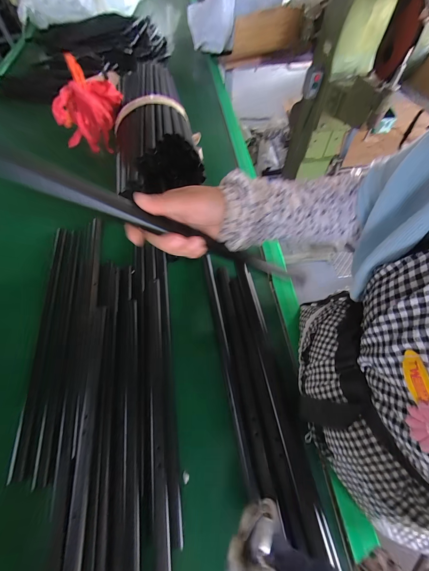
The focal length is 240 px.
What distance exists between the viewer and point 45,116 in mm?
1159

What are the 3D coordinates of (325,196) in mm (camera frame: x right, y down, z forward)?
(142, -114, 309)

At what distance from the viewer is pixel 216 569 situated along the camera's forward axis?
1.086 feet

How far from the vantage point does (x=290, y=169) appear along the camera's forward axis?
3.771 feet

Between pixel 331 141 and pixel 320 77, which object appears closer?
pixel 320 77

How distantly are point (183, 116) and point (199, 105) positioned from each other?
468mm

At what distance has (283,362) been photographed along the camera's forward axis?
0.465 m

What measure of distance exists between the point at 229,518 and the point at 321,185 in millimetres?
529

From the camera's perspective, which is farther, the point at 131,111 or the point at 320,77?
the point at 320,77

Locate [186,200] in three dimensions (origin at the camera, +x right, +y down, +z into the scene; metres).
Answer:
(-0.029, -0.090, 0.253)

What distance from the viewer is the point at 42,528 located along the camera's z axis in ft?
1.174

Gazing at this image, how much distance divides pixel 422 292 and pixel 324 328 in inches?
7.63

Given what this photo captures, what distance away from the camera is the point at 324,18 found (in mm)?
800

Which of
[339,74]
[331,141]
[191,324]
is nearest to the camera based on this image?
[191,324]

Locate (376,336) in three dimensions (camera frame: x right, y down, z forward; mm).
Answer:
(155, 49, 231)

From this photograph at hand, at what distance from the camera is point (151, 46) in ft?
3.773

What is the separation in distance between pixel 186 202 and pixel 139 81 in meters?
0.974

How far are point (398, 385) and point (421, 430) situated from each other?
0.112ft

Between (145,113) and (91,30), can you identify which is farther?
(91,30)

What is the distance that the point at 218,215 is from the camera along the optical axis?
0.269 metres

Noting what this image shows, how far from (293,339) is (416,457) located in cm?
28.1

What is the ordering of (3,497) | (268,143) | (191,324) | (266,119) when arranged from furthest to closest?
(266,119) → (268,143) → (191,324) → (3,497)

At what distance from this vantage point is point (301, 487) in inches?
14.08
